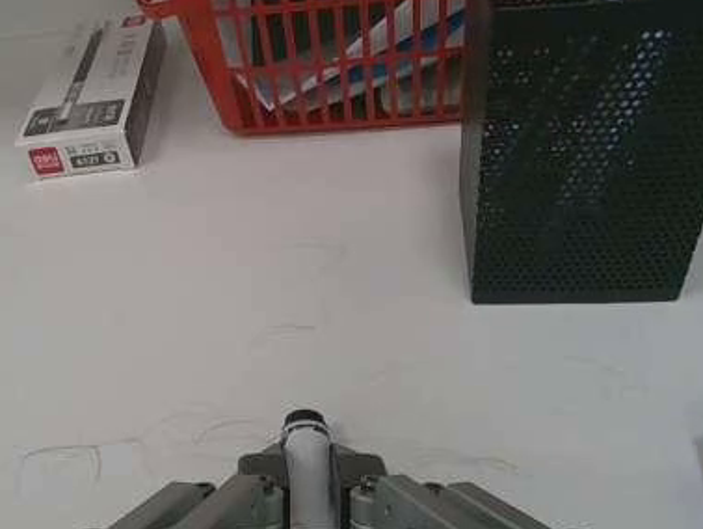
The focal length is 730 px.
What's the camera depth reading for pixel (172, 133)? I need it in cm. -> 38.4
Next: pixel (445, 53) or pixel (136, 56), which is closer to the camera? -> pixel (445, 53)
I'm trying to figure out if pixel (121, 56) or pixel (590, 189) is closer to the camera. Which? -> pixel (590, 189)
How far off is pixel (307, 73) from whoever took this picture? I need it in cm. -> 34.3
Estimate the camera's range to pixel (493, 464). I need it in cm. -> 22.3
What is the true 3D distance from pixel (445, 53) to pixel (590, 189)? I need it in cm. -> 12.5
